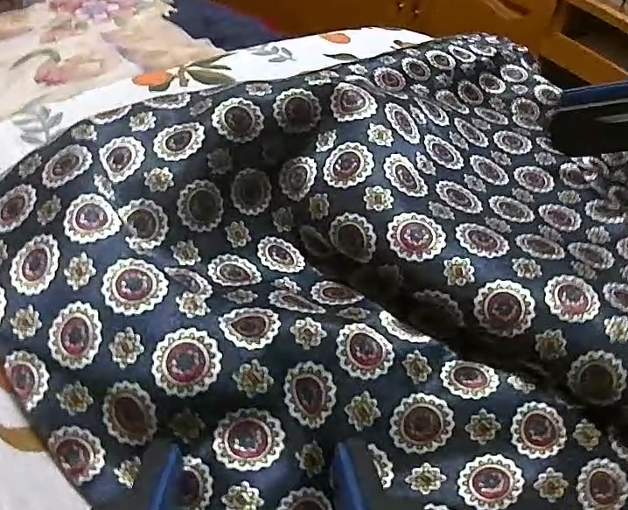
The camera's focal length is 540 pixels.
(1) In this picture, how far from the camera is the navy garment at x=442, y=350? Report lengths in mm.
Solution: 139 mm.
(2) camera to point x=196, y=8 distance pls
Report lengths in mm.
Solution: 1136 mm.
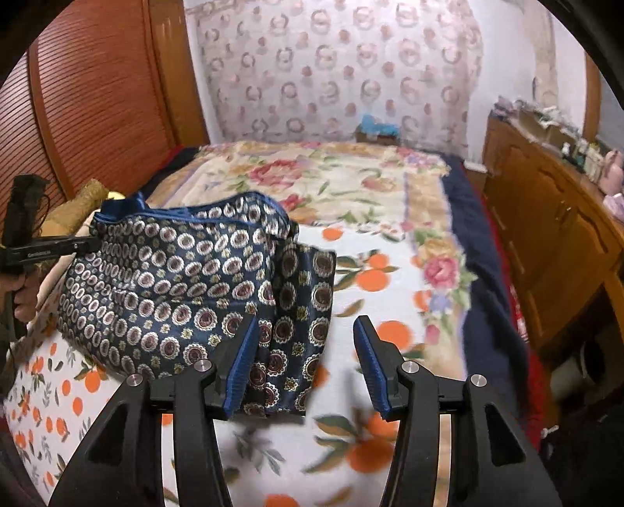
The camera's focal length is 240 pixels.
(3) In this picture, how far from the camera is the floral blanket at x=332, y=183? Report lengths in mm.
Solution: 886 mm.
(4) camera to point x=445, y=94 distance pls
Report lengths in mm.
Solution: 1206 mm.
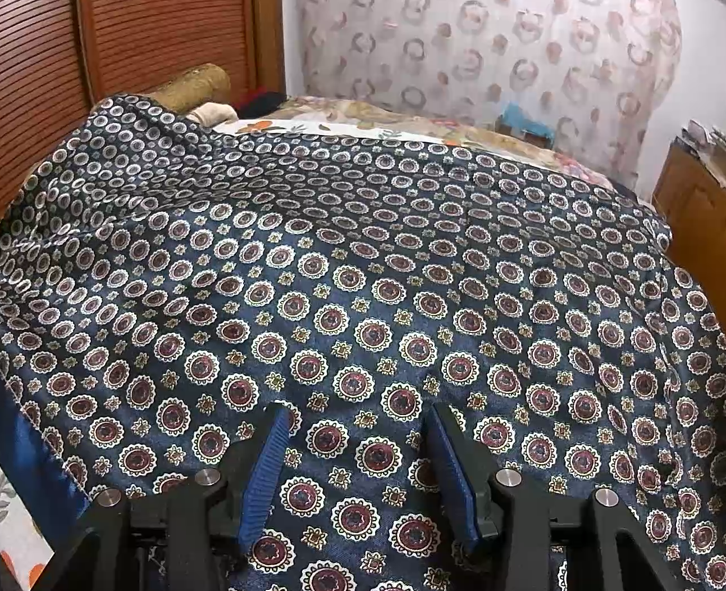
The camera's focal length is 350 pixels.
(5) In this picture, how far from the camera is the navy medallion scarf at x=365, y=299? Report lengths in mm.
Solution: 156 mm.
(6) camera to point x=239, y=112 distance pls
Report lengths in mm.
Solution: 1109 mm.
